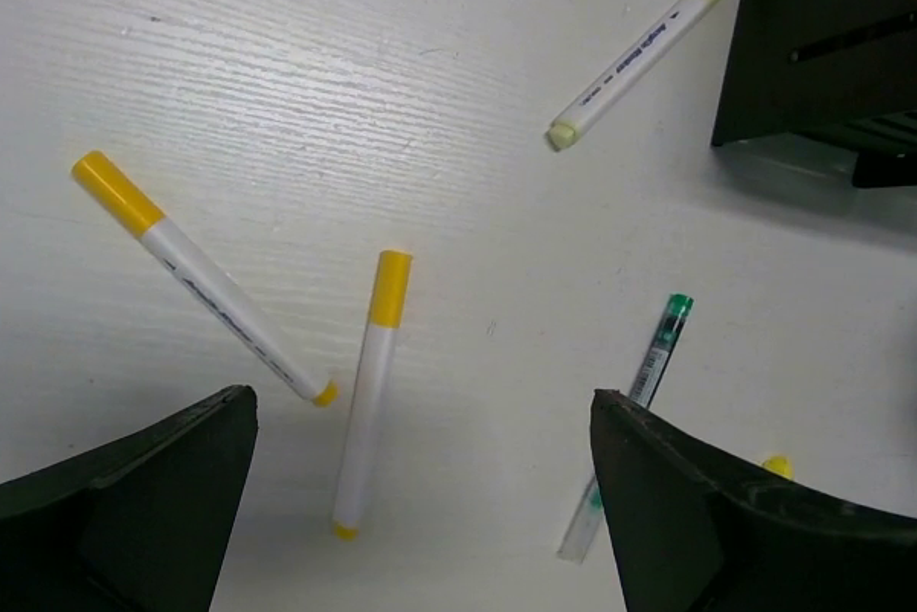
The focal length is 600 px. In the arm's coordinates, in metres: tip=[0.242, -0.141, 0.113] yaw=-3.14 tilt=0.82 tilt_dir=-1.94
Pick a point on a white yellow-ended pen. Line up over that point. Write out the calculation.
White yellow-ended pen: at (95, 171)
Spot straight below the gripper: (337, 342)
Error right in the image ≈ -0.084 m
Error up in the image ≈ 0.063 m
Image right, in the arm's axes = (cos(yaw), sin(yaw)) = (cos(-3.14), sin(-3.14)) = (-1.000, -0.002)
Image up, in the arm's axes = (-sin(yaw), cos(yaw)) = (0.002, -1.000)
Move = error right * image right + error up * image up = -0.084 * (-1.000, -0.002) + 0.063 * (0.002, -1.000) = (0.084, -0.063) m
Goal = tip + move = (0.242, -0.141) + (0.084, -0.063) = (0.326, -0.204) m
Length of the move = sqrt(0.084^2 + (-0.063)^2) = 0.105 m
Lined up before the move (within 0.02 m)? 0.105 >= 0.02, so no
